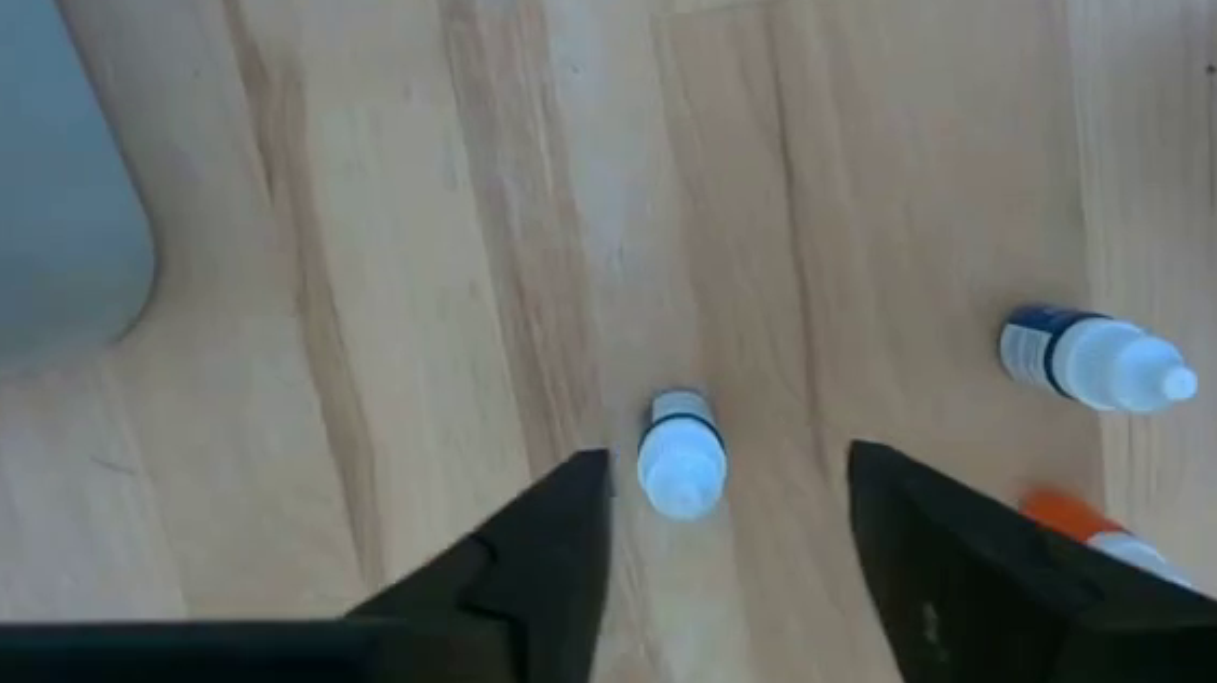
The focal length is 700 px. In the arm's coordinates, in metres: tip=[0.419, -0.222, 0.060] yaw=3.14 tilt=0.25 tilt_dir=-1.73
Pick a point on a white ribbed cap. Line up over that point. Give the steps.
White ribbed cap: pixel (681, 461)
Going straight down, the gripper lands at: (712, 434)
Error right in the image ~ -0.006 m
Error up in the image ~ -0.004 m
Image right, in the arm's axes = (cos(yaw), sin(yaw)) = (cos(3.14), sin(3.14)) = (-1.000, 0.002)
Image up, in the arm's axes = (-sin(yaw), cos(yaw)) = (-0.002, -1.000)
Move = error right * image right + error up * image up = -0.006 * (-1.000, 0.002) + (-0.004) * (-0.002, -1.000) = (0.006, 0.004) m
New position = tip + move = (0.419, -0.222) + (0.006, 0.004) = (0.425, -0.218) m
Length of the move = sqrt(0.006**2 + 0.004**2) = 0.007 m
Lined up before the move (within 0.02 m)? 0.007 < 0.02, so yes
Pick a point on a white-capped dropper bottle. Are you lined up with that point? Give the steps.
White-capped dropper bottle: pixel (1075, 353)
Going straight down, the gripper lands at: (712, 434)
Error right in the image ~ 0.071 m
Error up in the image ~ 0.013 m
Image right, in the arm's axes = (cos(yaw), sin(yaw)) = (cos(3.14), sin(3.14)) = (-1.000, 0.002)
Image up, in the arm's axes = (-sin(yaw), cos(yaw)) = (-0.002, -1.000)
Move = error right * image right + error up * image up = 0.071 * (-1.000, 0.002) + 0.013 * (-0.002, -1.000) = (-0.071, -0.013) m
New position = tip + move = (0.419, -0.222) + (-0.071, -0.013) = (0.348, -0.235) m
Length of the move = sqrt((-0.071)**2 + (-0.013)**2) = 0.072 m
Lined up (within 0.02 m)? 0.072 >= 0.02, so no
